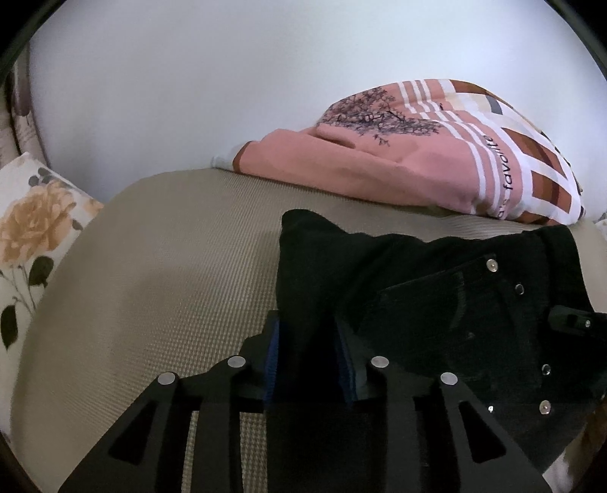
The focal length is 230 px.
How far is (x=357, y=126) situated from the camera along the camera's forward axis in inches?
9.55

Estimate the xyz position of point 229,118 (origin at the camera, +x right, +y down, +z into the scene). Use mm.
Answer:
(-132, -246, 350)

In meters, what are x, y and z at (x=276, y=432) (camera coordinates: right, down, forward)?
(-0.013, 0.086, 0.092)

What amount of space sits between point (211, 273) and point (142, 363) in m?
0.09

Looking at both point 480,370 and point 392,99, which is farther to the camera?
point 392,99

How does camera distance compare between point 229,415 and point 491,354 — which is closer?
point 229,415

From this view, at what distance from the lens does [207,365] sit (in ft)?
0.42

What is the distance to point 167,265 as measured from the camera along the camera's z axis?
7.32 inches

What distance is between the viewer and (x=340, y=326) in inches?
4.03

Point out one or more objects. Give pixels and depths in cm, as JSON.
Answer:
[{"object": "beige cushion", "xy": [171, 266], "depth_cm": 18.5}, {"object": "pink pillow", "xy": [398, 159], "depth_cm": 19.1}]

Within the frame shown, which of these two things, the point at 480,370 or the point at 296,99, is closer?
the point at 480,370

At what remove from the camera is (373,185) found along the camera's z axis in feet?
0.71

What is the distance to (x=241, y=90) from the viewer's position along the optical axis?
313 millimetres

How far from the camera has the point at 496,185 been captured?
0.17m

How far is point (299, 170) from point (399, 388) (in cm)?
23.0

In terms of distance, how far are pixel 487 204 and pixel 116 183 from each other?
2.400 feet

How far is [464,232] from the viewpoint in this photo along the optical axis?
0.666ft

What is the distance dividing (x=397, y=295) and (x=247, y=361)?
0.09 metres
